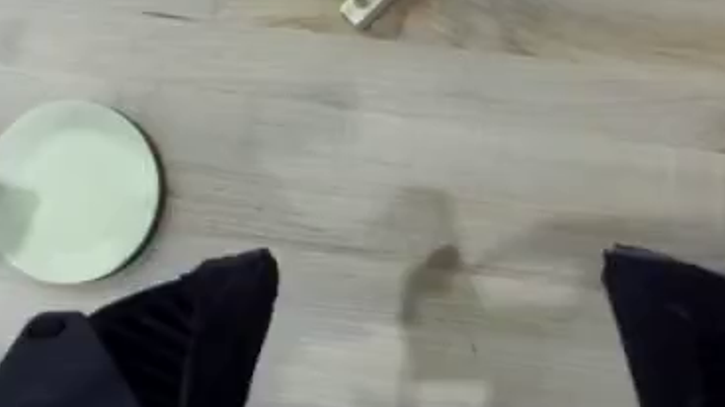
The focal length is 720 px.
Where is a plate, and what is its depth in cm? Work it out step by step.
Position in the image: (72, 192)
Edge pixels: (72, 101), (72, 283)
Span in the image = 283 - 101 = 182 px
Actual span ≈ 11.5 cm
Depth = focal length * actual span / span in the image = 720 * 11.5 / 182 = 45.5 cm
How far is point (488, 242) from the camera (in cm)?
43.7
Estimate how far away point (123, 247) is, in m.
0.451
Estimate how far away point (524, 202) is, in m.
0.438
